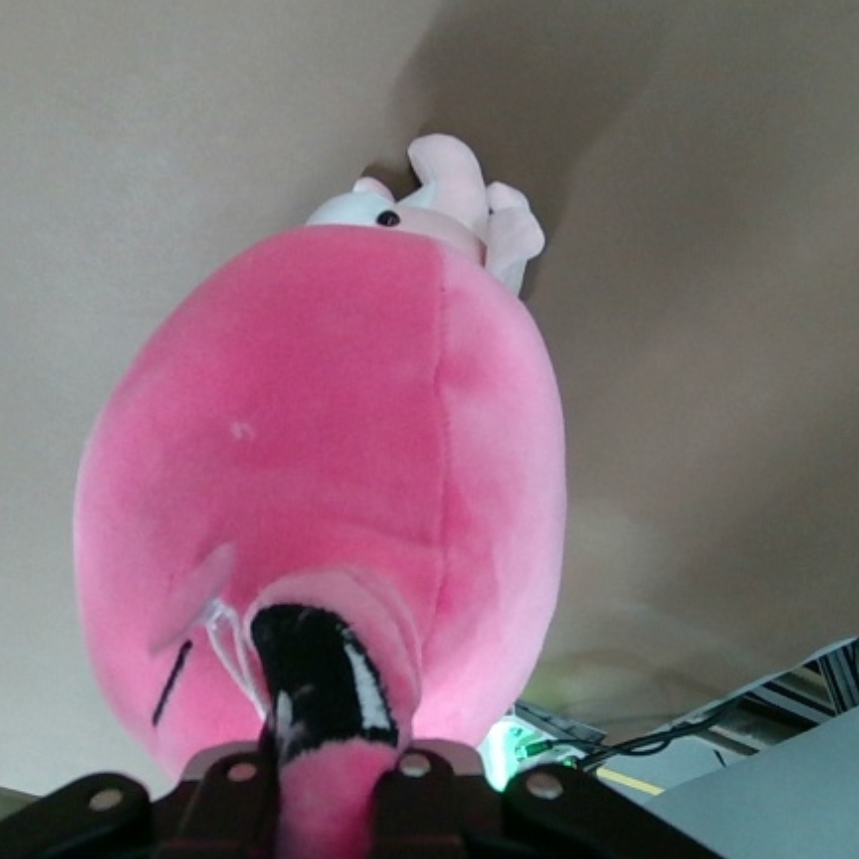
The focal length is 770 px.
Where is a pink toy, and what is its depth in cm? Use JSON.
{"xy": [321, 492], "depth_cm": 15.5}
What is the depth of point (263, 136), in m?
0.479
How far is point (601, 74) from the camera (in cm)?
44.0
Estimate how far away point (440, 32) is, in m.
0.431
